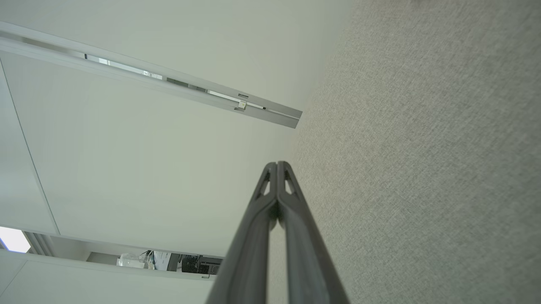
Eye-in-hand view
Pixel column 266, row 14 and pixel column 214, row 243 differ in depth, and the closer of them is pixel column 266, row 14.
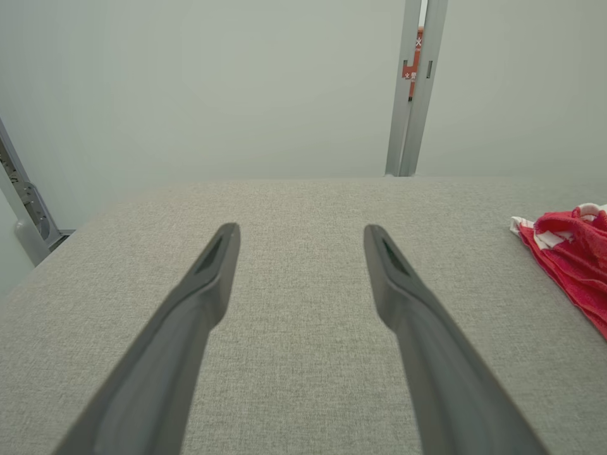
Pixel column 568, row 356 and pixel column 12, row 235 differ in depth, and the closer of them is pixel column 568, row 356.
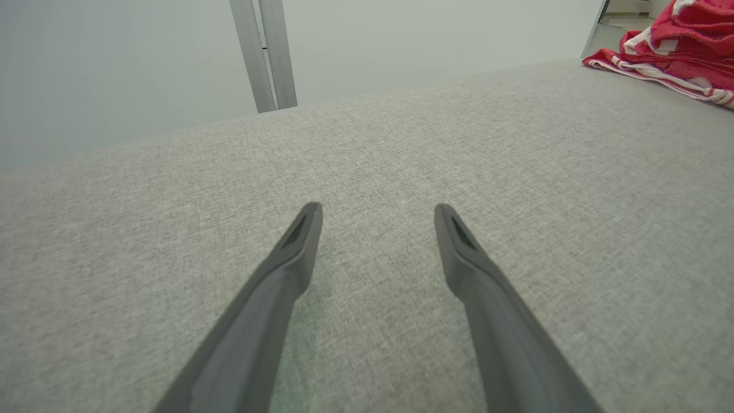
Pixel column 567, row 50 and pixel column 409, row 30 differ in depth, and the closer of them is pixel column 409, row 30.
